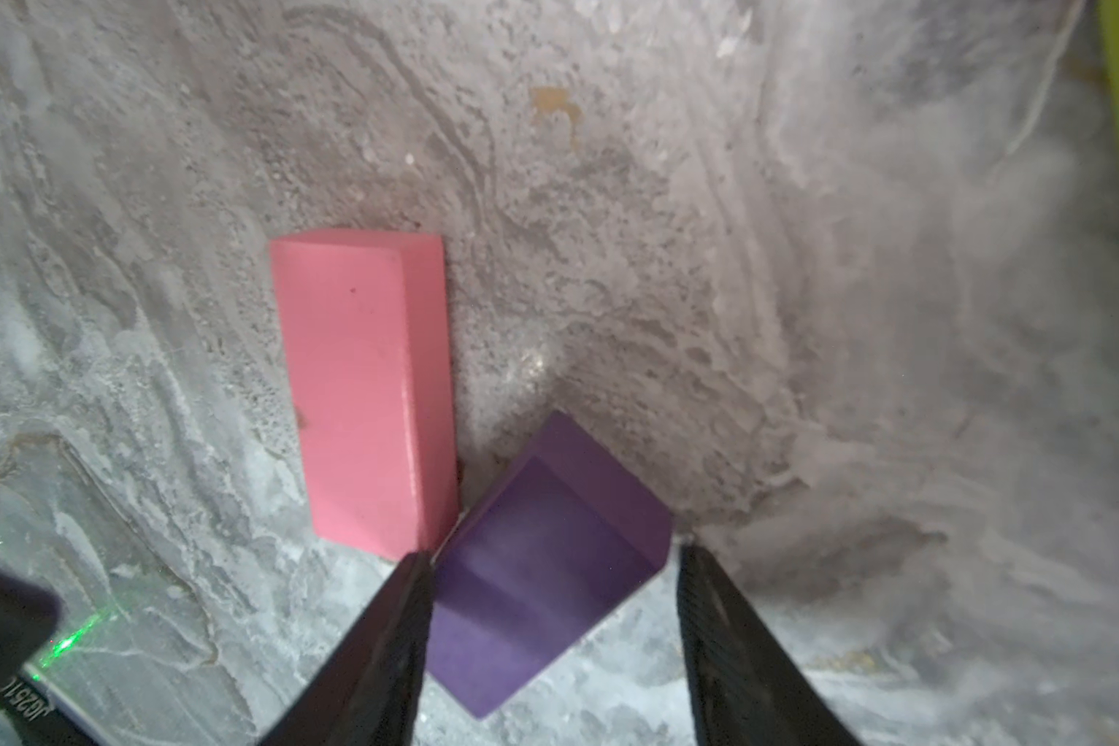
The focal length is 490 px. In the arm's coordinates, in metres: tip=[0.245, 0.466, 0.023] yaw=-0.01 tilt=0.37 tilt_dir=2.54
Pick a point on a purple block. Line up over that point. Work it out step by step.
Purple block: at (546, 553)
Going straight down, the gripper lands at: (563, 581)
Offset right in the picture: about -0.001 m
Offset up in the picture: about 0.012 m
Picture right, in the arm's axes = (cos(yaw), sin(yaw)) = (cos(-0.01), sin(-0.01)) = (1.000, -0.010)
Picture up, in the arm's axes = (-sin(yaw), cos(yaw)) = (0.010, 1.000)
Move = offset right * picture right + offset up * picture up = -0.001 * (1.000, -0.010) + 0.012 * (0.010, 1.000) = (-0.001, 0.012) m
Target = tip + move = (0.245, 0.466) + (-0.001, 0.012) = (0.244, 0.478) m
Distance to move = sqrt((-0.001)^2 + 0.012^2) = 0.012 m
Lined up before moving (within 0.02 m)? 0.012 < 0.02, so yes
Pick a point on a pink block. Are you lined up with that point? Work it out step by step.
Pink block: at (366, 385)
Going straight down, the gripper lands at: (563, 581)
Offset right in the picture: about -0.034 m
Offset up in the picture: about 0.037 m
Picture right, in the arm's axes = (cos(yaw), sin(yaw)) = (cos(-0.01), sin(-0.01)) = (1.000, -0.010)
Picture up, in the arm's axes = (-sin(yaw), cos(yaw)) = (0.010, 1.000)
Move = offset right * picture right + offset up * picture up = -0.034 * (1.000, -0.010) + 0.037 * (0.010, 1.000) = (-0.034, 0.037) m
Target = tip + move = (0.245, 0.466) + (-0.034, 0.037) = (0.211, 0.503) m
Distance to move = sqrt((-0.034)^2 + 0.037^2) = 0.050 m
Lined up (within 0.02 m)? 0.050 >= 0.02, so no
